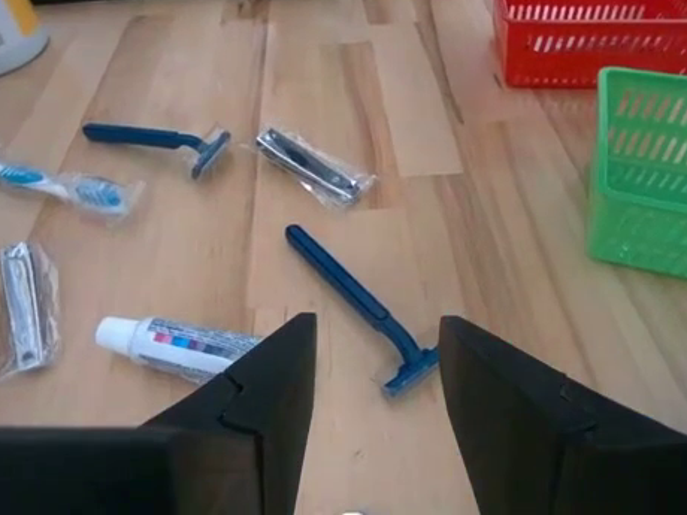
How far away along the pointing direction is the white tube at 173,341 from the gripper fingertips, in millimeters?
I'd say 93 millimeters.
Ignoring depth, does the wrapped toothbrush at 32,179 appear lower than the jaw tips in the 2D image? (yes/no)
No.
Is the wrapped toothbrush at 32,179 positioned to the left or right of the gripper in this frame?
I'm going with left.
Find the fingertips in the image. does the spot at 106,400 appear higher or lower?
In the image, the spot at 106,400 appears lower than the fingertips.
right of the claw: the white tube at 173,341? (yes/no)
no
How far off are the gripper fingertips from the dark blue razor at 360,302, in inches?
Around 5.1 inches to the dark blue razor at 360,302.
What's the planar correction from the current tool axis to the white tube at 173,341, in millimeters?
To center the white tube at 173,341 on the tool axis, the gripper moves 86 millimeters left and 60 millimeters down.
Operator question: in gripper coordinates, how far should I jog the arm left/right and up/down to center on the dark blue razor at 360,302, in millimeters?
The sideways and vertical offset from the gripper's axis to the dark blue razor at 360,302 is 2 millimeters left and 53 millimeters down.
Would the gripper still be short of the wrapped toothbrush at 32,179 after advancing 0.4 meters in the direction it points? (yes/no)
no
